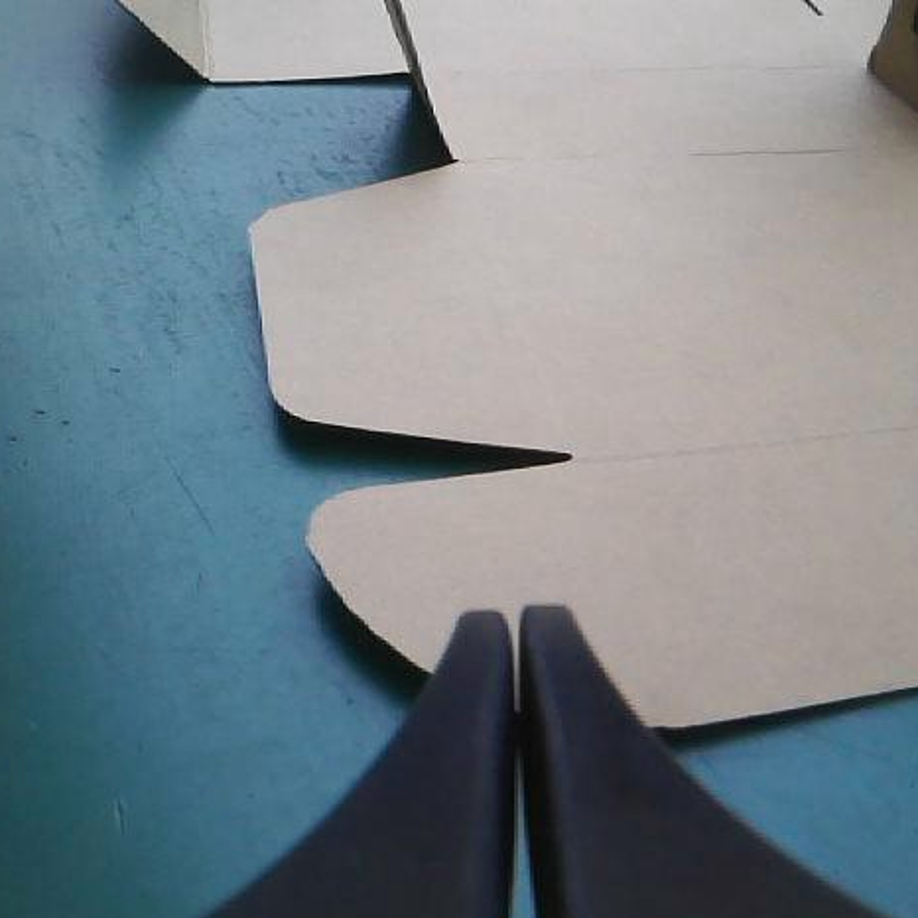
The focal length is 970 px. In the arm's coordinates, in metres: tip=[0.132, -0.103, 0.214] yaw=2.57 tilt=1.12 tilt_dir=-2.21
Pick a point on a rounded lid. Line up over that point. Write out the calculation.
Rounded lid: pixel (712, 593)
Going straight down, the gripper lands: below the image
Gap right in the image ~ 0.085 m
Gap up in the image ~ 0.118 m
Image right, in the arm's axes = (cos(yaw), sin(yaw)) = (cos(2.57), sin(2.57)) = (-0.841, 0.541)
Image up, in the arm's axes = (-sin(yaw), cos(yaw)) = (-0.541, -0.841)
Move = gap right * image right + gap up * image up = 0.085 * (-0.841, 0.541) + 0.118 * (-0.541, -0.841) = (-0.135, -0.053) m
Target = tip + move = (0.132, -0.103) + (-0.135, -0.053) = (-0.003, -0.156) m
Distance to move = sqrt((-0.135)**2 + (-0.053)**2) = 0.145 m
Lined up before the move (within 0.02 m)? 0.145 >= 0.02, so no
